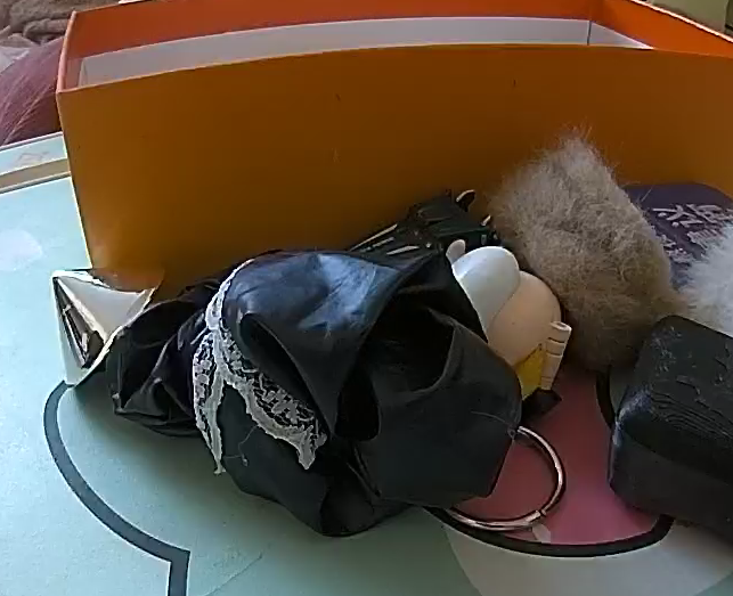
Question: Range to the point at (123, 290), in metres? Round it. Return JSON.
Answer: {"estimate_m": 0.17}

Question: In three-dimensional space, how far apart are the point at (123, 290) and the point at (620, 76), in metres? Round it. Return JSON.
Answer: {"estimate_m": 0.15}

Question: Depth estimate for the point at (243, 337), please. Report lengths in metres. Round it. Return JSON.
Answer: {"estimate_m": 0.12}

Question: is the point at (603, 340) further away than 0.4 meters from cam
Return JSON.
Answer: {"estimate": false}

